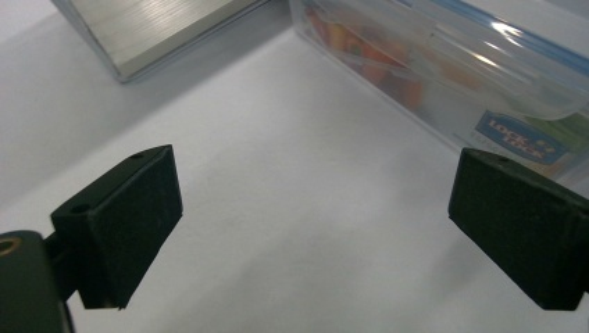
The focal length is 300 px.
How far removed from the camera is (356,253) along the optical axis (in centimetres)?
13.1

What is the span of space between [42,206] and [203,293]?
0.11m

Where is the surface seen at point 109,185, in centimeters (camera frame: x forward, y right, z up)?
(7.1, -4.4, -0.4)

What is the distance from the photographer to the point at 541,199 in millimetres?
65

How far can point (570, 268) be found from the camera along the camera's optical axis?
6.2 cm

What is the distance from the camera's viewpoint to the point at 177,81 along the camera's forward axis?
20.5cm

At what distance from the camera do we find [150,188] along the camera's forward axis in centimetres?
8.1

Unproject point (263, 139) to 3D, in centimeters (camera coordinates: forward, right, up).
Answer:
(16.9, -1.8, 1.5)

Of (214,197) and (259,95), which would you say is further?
(259,95)

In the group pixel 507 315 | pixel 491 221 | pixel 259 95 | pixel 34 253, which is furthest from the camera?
pixel 259 95

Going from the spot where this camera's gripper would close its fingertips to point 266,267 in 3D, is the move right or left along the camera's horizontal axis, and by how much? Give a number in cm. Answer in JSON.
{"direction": "left", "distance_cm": 2.2}

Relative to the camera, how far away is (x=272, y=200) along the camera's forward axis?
0.489 ft

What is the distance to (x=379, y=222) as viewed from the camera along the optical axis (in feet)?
0.45

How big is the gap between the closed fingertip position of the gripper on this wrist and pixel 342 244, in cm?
4.1

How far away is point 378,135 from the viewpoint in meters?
0.16

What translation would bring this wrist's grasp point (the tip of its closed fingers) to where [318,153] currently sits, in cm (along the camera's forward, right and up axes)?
(4.8, 0.3, 0.9)

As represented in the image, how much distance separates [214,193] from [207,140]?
36mm

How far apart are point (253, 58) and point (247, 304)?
15.5 cm

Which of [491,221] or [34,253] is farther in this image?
[491,221]

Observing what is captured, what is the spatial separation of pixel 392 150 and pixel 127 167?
12.1 cm

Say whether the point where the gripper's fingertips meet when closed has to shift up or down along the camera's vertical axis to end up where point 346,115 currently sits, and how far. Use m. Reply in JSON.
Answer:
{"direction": "up", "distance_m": 0.031}

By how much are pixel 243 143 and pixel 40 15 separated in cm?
26.1

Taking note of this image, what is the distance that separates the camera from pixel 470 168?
0.282ft

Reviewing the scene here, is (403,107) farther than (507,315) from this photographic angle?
Yes

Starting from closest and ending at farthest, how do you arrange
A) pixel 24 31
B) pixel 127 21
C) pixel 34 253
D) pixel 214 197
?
pixel 34 253
pixel 214 197
pixel 127 21
pixel 24 31

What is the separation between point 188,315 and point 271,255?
1.66 inches

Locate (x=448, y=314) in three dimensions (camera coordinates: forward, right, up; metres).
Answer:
(0.114, 0.058, -0.056)
